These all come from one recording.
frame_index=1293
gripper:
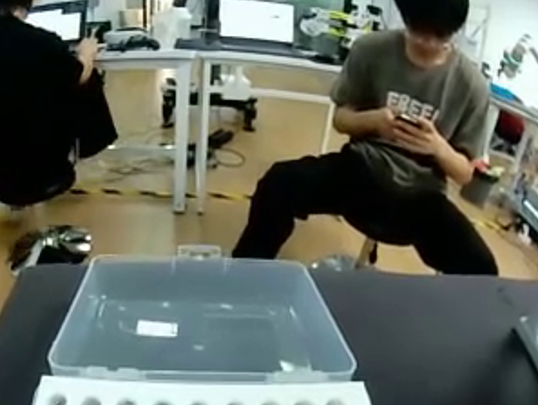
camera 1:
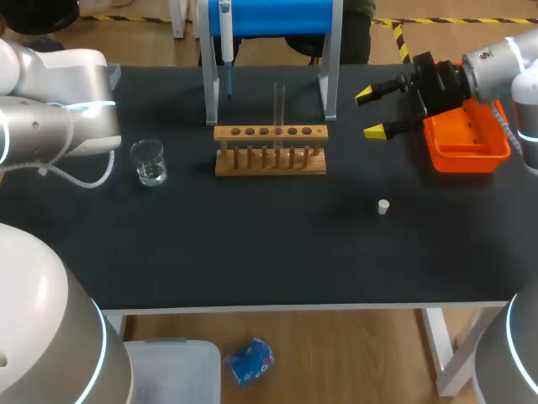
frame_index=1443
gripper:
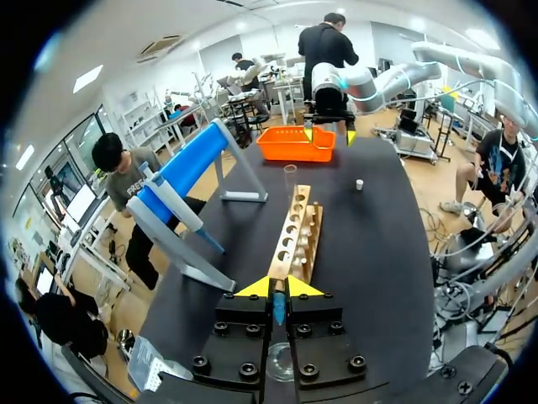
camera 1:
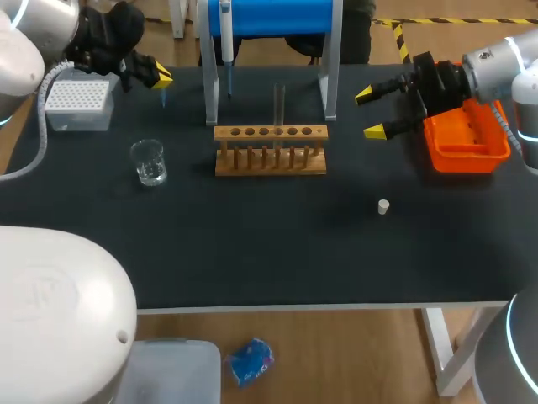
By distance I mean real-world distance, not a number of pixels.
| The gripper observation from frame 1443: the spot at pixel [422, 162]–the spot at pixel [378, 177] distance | 197.8 centimeters |
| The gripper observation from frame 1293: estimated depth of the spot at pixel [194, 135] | 266.9 centimeters |
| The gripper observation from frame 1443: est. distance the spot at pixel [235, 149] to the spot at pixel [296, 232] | 25.9 centimeters |
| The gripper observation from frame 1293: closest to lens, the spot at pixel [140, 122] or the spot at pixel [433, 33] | the spot at pixel [433, 33] |
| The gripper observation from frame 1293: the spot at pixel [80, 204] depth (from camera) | 172.0 centimeters |
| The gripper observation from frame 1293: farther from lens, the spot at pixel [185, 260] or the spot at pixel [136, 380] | the spot at pixel [185, 260] |
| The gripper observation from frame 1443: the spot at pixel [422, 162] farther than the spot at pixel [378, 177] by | 115.1 centimeters |
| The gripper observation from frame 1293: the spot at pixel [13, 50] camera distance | 91.2 centimeters |
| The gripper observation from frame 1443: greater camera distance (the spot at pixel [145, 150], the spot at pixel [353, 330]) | the spot at pixel [145, 150] |
